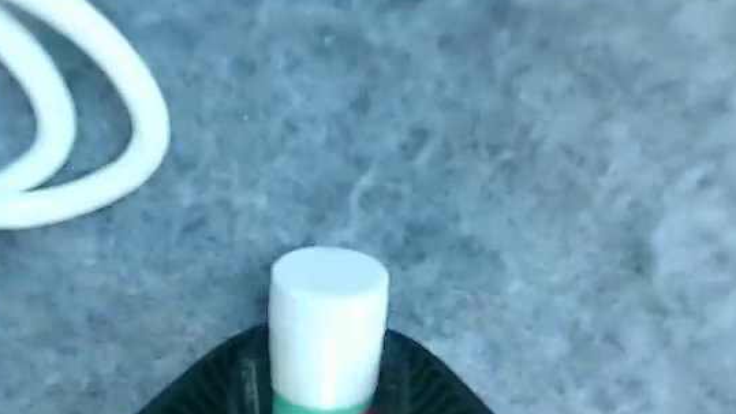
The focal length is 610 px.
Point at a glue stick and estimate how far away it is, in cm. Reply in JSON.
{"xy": [328, 312], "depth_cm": 10.7}
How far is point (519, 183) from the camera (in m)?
0.110
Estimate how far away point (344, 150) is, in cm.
10.9
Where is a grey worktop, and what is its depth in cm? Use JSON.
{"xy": [556, 107], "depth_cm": 10.5}
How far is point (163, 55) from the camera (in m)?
0.103
